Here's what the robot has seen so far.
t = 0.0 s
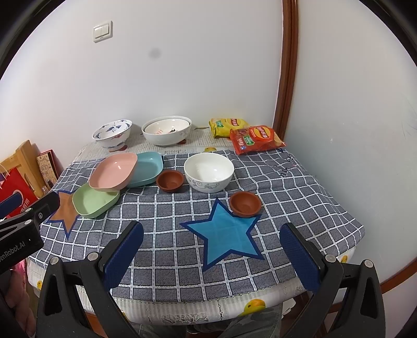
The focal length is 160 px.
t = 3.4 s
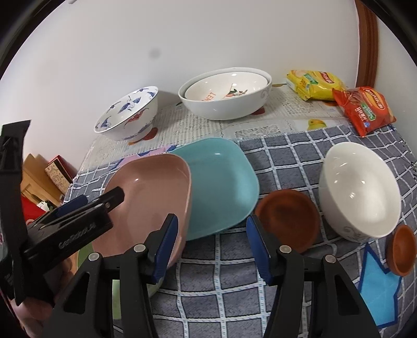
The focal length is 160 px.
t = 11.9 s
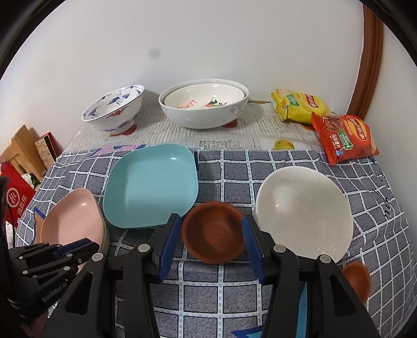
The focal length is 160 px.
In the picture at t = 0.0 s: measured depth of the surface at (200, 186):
36.0 cm
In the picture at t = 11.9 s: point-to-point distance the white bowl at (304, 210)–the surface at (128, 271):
19.1 cm
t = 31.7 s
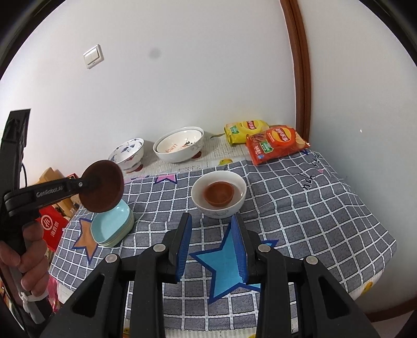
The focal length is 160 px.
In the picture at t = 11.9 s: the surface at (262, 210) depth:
14.8 cm
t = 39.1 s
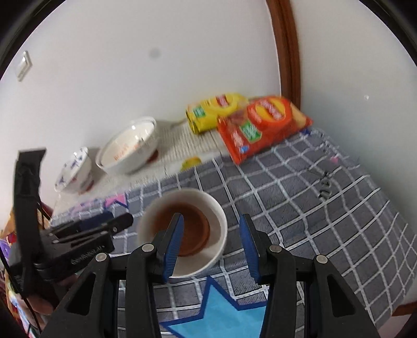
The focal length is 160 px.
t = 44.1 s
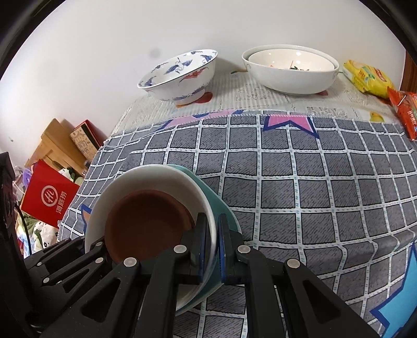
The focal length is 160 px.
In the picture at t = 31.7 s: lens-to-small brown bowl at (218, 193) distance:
38.0 cm
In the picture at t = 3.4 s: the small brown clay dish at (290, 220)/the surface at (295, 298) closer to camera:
the surface at (295, 298)
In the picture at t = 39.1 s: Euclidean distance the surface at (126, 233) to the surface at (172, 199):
14.1 cm
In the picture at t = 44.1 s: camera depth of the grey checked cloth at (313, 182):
15.5 cm
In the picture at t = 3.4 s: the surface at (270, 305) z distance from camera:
11.8 cm
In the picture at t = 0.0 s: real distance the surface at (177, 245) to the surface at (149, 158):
31.1 cm
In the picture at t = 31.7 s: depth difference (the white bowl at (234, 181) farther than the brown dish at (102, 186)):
20.4 cm
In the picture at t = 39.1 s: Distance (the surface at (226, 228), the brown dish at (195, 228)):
4.9 cm
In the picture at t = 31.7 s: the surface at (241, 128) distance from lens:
56.7 cm
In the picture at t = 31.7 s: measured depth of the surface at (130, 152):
65.9 cm
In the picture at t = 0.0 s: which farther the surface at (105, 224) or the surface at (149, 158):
the surface at (149, 158)
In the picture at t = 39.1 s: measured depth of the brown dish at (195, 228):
20.3 cm
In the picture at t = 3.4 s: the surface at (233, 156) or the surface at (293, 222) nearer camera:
the surface at (293, 222)
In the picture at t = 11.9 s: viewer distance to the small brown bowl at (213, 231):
18.2 cm
